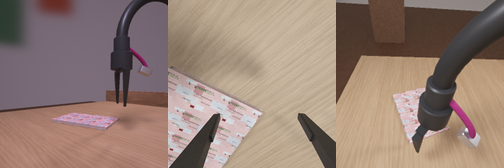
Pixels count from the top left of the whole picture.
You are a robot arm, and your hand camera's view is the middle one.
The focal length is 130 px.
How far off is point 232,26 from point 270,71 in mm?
85

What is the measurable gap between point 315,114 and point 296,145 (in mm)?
86

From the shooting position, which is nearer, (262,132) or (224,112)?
(224,112)

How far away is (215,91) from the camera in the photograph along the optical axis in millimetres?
201

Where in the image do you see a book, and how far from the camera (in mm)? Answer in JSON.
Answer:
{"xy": [197, 110], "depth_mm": 215}

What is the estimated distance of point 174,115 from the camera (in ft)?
0.71

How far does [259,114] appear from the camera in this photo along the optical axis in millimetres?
222

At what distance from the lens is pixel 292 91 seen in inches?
8.55

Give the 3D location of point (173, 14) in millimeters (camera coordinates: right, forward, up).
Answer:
(-103, 165, 91)

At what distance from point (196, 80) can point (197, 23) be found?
8.2cm

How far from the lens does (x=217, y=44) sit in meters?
0.18

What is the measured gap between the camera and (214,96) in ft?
0.67

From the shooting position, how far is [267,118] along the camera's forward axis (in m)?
0.24

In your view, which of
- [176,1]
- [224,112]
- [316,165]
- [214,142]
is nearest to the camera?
[176,1]

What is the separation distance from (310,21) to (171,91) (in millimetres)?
231

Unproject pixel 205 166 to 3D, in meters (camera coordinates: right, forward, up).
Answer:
(-0.102, 0.274, -0.180)

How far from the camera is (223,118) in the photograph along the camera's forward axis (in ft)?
0.73

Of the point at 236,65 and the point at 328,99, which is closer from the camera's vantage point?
the point at 236,65
